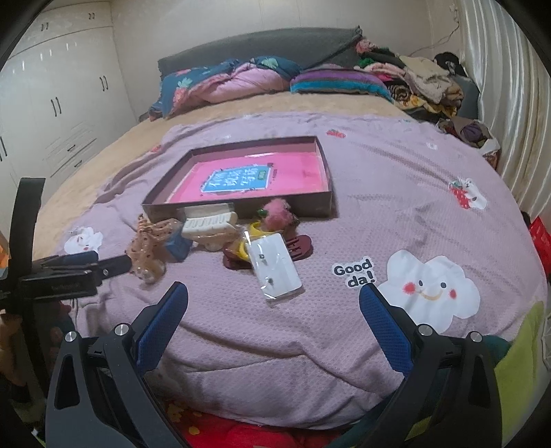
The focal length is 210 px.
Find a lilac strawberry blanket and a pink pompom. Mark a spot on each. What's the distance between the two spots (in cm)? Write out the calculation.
Lilac strawberry blanket: pixel (427, 223), depth ≈ 24.9 cm
Pink pompom: pixel (278, 218), depth ≈ 25.2 cm
Difference across the image ≈ 21.8 cm
Depth difference = 25.2 - 24.9 = 0.3 cm
Total distance = sqrt(difference across the image^2 + depth difference^2) = sqrt(21.8^2 + 0.3^2) = 21.8 cm
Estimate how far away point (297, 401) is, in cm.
15.9
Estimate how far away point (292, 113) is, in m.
0.689
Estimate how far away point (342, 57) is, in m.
1.466
